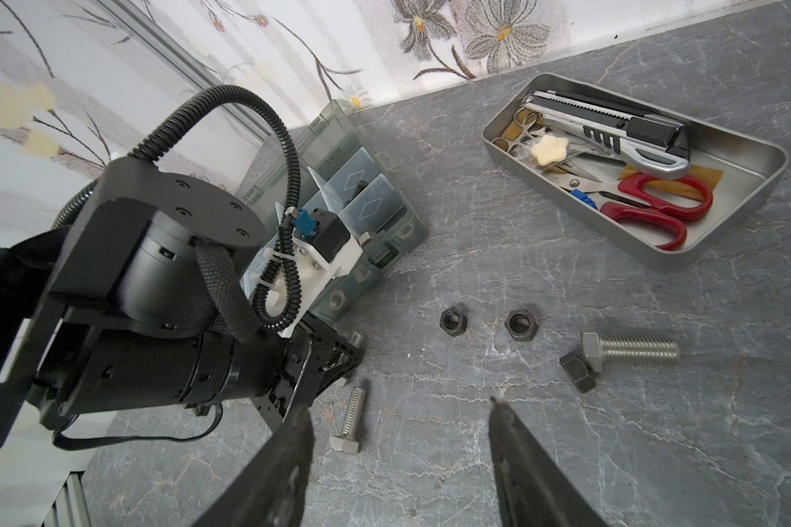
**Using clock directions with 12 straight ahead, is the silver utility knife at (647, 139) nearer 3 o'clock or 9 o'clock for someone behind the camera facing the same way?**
3 o'clock

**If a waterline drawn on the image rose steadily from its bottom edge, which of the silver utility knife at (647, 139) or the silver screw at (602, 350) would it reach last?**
the silver utility knife

